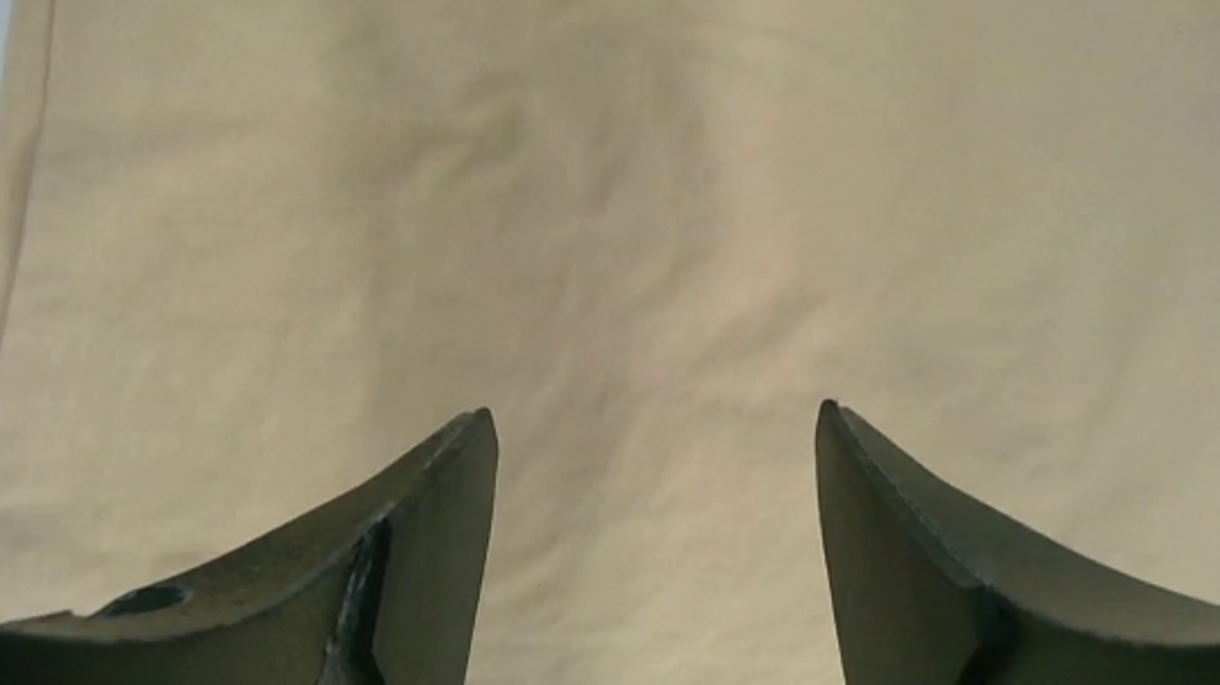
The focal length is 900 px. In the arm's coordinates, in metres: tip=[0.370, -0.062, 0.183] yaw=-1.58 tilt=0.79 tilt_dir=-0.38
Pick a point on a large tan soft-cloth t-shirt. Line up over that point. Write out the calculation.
Large tan soft-cloth t-shirt: at (649, 156)
Spot straight below the gripper: (487, 298)
Offset right in the image ≈ 0.059 m
Offset up in the image ≈ 0.049 m
Image right, in the arm's axes = (cos(yaw), sin(yaw)) = (cos(-1.58), sin(-1.58)) = (-0.009, -1.000)
Image up, in the arm's axes = (-sin(yaw), cos(yaw)) = (1.000, -0.009)
Move = offset right * image right + offset up * image up = 0.059 * (-0.009, -1.000) + 0.049 * (1.000, -0.009) = (0.048, -0.059) m
New position = tip + move = (0.370, -0.062) + (0.048, -0.059) = (0.418, -0.121) m
Length of the move = sqrt(0.048^2 + (-0.059)^2) = 0.076 m
Lined up already (within 0.02 m)? 0.076 >= 0.02, so no
